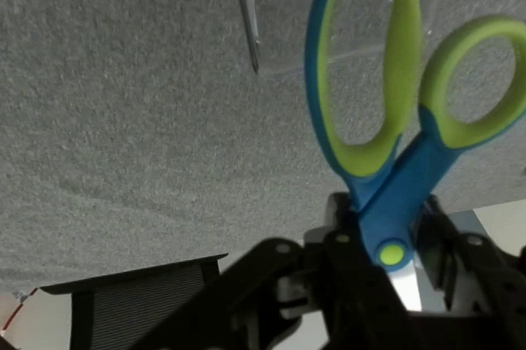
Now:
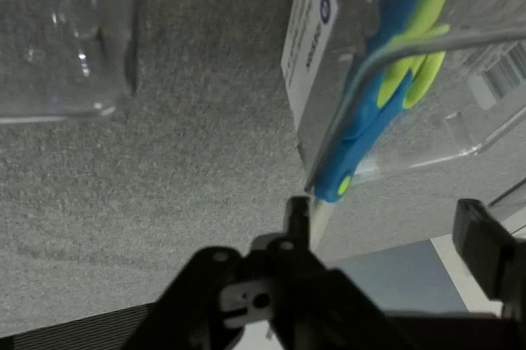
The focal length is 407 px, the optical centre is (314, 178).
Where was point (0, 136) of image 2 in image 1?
[27, 64]
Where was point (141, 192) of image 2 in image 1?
[152, 128]
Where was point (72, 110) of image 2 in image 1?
[77, 38]
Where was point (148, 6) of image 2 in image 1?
out of view
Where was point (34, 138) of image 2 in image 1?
[53, 66]
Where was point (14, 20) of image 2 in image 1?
out of view
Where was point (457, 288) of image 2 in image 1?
hidden
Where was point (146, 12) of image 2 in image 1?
out of view
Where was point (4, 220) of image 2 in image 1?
[44, 151]
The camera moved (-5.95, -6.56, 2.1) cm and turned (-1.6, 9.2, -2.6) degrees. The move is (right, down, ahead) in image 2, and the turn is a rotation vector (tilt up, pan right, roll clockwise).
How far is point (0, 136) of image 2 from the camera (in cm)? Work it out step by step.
Same point in image 1: (27, 64)
Lens distortion: small
Without the rotation = (27, 64) rotated by (1.6, -9.2, 2.6) degrees = (-81, 18)
Disparity in y = 18 - 136 = -118 px
Pixels from centre = 18 - 178 = -160 px
Depth = (focal length · move down - pixels from centre · move ahead) / disparity = (407 · (-6.56) - (-160) · 2.1) / (-118) = (-2669.92 - (-336)) / (-118) = -2333.92 / (-118) = 19.8 cm
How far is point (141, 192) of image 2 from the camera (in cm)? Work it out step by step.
Same point in image 1: (152, 128)
Lens distortion: small
Without the rotation = (152, 128) rotated by (1.6, -9.2, 2.6) degrees = (72, 102)
Disparity in y = 102 - 192 = -90 px
Pixels from centre = 102 - 178 = -76 px
Depth = (focal length · move down - pixels from centre · move ahead) / disparity = (407 · (-6.56) - (-76) · 2.1) / (-90) = (-2669.92 - (-159.6)) / (-90) = -2510.32 / (-90) = 27.9 cm
